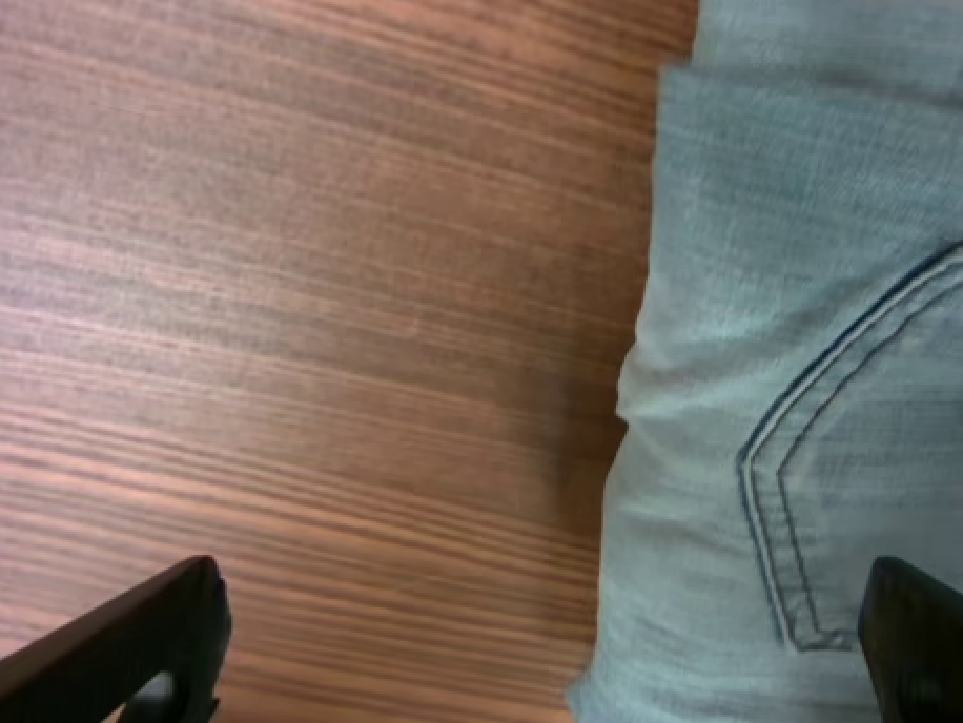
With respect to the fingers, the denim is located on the right.
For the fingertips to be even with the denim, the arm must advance 9.4 centimeters.
